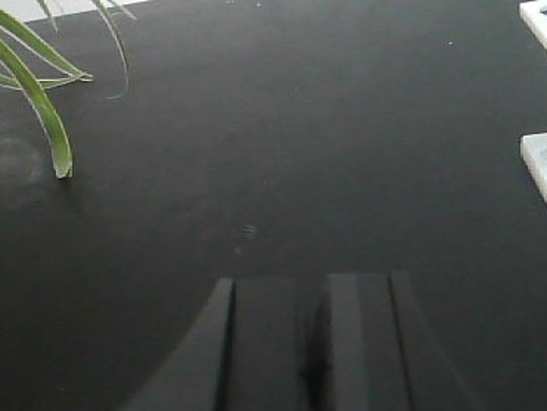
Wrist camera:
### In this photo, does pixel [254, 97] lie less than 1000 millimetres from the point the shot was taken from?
Yes

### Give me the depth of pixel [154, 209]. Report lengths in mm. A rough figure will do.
Roughly 449 millimetres.

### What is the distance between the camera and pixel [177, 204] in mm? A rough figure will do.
I'd estimate 449 millimetres.

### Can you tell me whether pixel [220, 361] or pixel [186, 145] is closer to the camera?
Pixel [220, 361] is nearer the lens.

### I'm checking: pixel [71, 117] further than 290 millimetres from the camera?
Yes

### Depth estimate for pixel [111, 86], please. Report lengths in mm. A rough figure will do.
I'd estimate 624 millimetres.

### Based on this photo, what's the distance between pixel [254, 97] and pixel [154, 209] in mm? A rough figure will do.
Approximately 153 millimetres.

